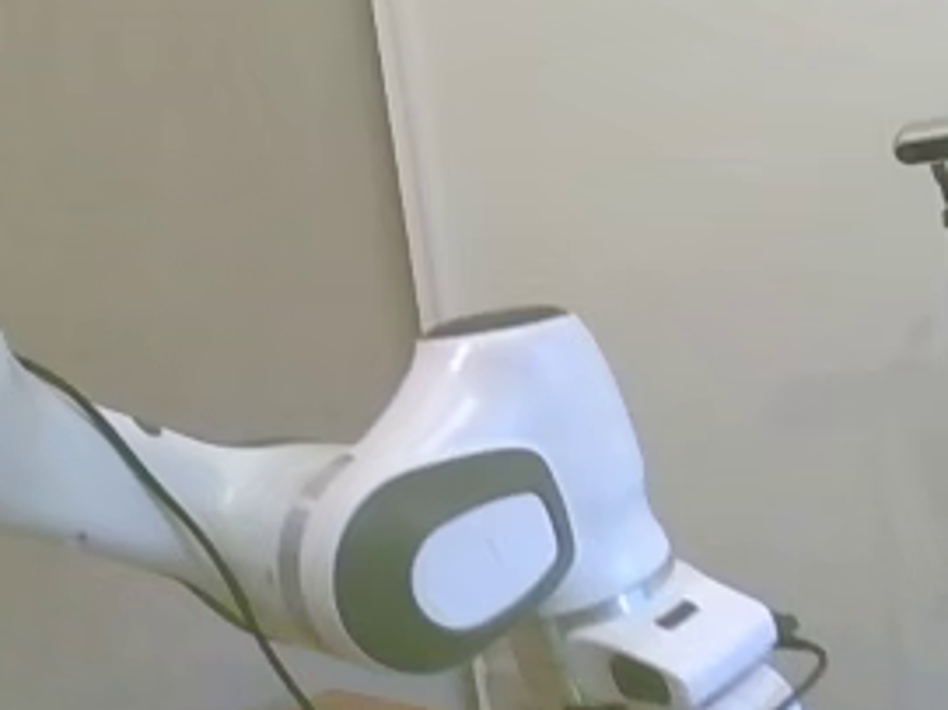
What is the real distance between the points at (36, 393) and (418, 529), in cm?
16.1
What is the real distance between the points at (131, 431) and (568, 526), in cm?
19.2
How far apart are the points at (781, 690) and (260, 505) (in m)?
0.24
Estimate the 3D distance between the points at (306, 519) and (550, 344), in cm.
12.7
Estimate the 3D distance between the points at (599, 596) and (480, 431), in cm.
9.5
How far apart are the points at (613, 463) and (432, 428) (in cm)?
8.6
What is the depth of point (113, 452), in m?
0.58
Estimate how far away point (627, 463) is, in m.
0.61
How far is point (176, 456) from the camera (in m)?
0.60
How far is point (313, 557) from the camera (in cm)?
54.8
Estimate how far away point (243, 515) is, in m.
0.61
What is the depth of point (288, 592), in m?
0.57
